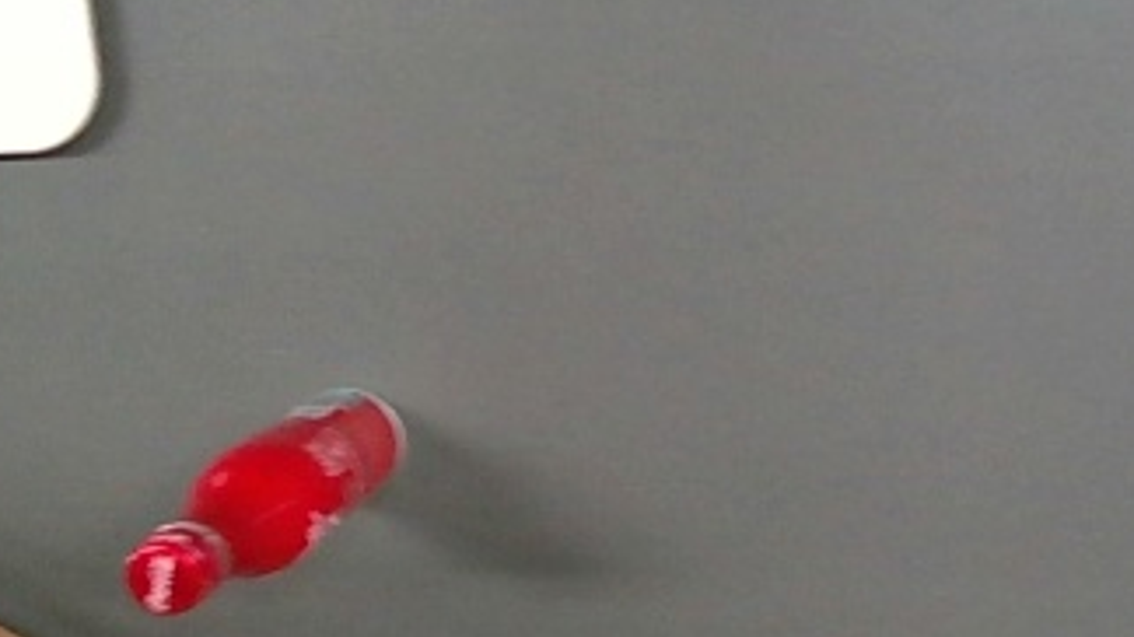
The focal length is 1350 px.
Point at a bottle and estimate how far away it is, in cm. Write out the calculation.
Location: (267, 495)
Opposite edges: (223, 457), (306, 552)
Apparent span = √((306 - 223)² + (552 - 457)²) = 126 px
Real span ≈ 5.0 cm
Distance from the camera = focal length × real span / apparent span = 1350 × 5.0 / 126 = 53.6 cm
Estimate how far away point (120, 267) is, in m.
0.62
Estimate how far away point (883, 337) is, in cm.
61.9
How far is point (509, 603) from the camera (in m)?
0.65
